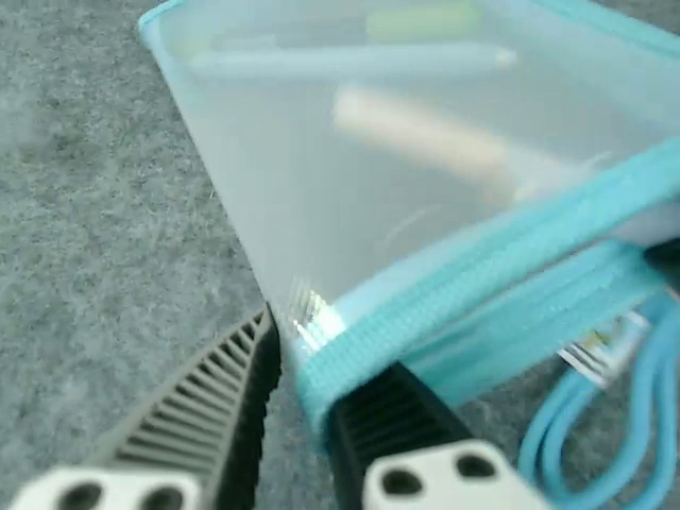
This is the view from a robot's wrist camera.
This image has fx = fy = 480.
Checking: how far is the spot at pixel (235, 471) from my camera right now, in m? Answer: Looks like 0.073 m.
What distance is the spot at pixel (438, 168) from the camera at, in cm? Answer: Looks like 17.1 cm.
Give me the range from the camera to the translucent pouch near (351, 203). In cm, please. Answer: Looks like 16.3 cm.
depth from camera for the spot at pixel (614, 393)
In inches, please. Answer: Somewhere near 6.9 in.
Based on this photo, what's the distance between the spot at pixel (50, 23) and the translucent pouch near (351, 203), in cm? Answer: Best guess: 17.5 cm.
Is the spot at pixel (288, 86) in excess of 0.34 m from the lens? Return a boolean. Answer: False
